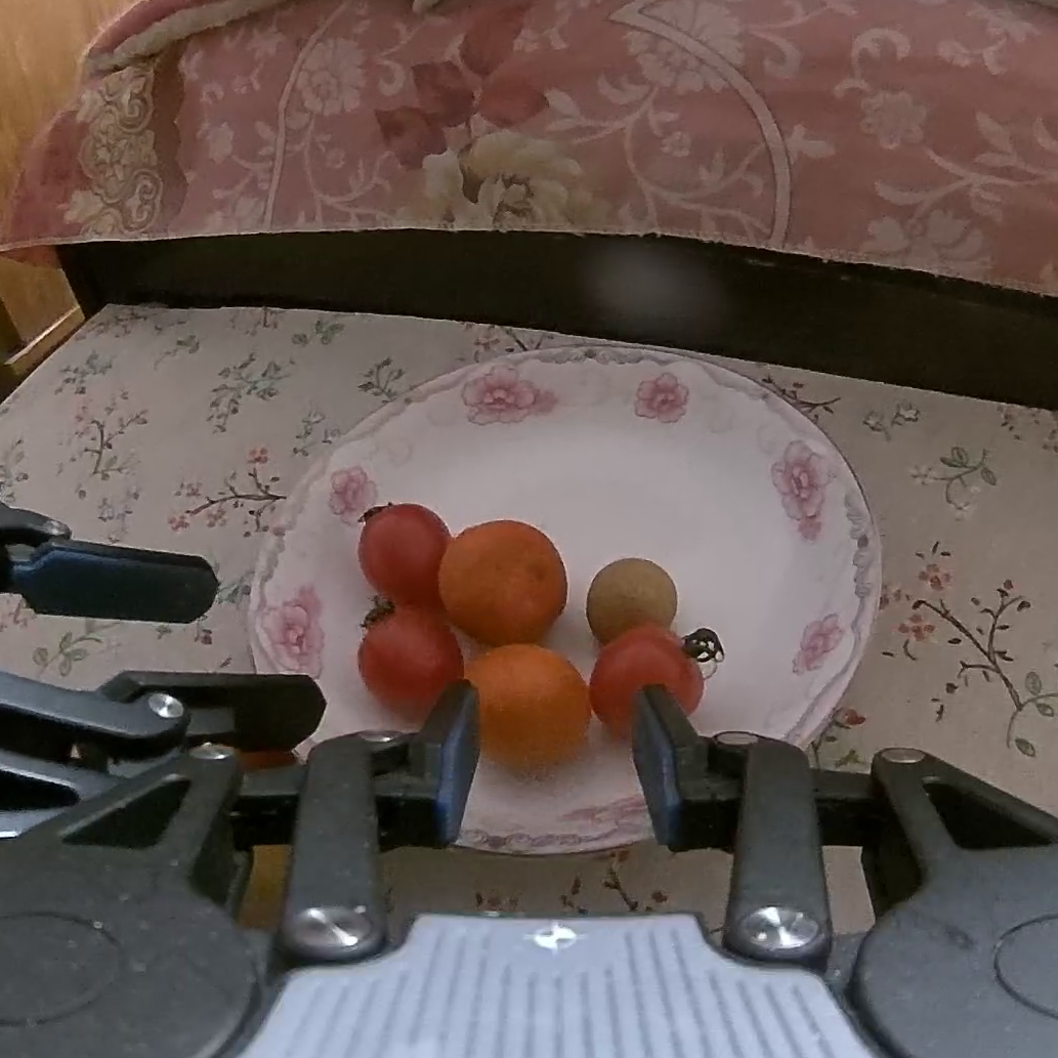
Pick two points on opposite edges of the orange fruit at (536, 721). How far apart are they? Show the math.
Real size ≈ 3.3 cm
Edge pixels: (517, 644), (549, 772)
Size in pixels = √((549 - 517)² + (772 - 644)²) = 132 px
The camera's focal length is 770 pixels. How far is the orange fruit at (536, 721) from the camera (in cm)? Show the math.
Depth = focal length × real size / size in pixels = 770 × 3.3 / 132 = 19.2 cm
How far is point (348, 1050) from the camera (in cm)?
4.0
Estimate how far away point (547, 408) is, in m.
0.280
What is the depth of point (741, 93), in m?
0.243
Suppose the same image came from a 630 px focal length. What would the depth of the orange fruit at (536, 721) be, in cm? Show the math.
Depth = focal length × real size / size in pixels = 630 × 3.3 / 132 = 15.8 cm
